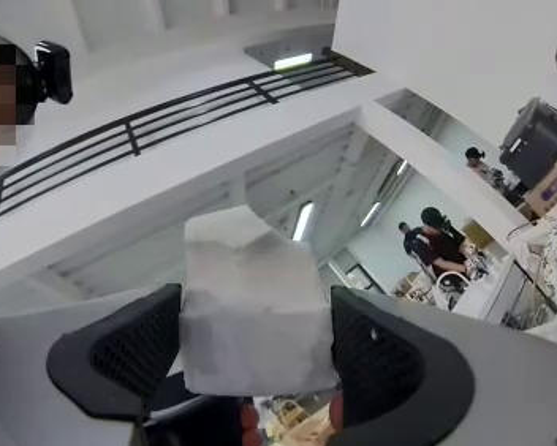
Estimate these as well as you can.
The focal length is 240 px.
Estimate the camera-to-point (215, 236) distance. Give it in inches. 4.1 inches
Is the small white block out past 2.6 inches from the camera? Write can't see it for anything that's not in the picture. yes
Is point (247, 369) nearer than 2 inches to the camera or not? no
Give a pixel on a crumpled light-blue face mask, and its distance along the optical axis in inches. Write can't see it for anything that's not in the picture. can't see it
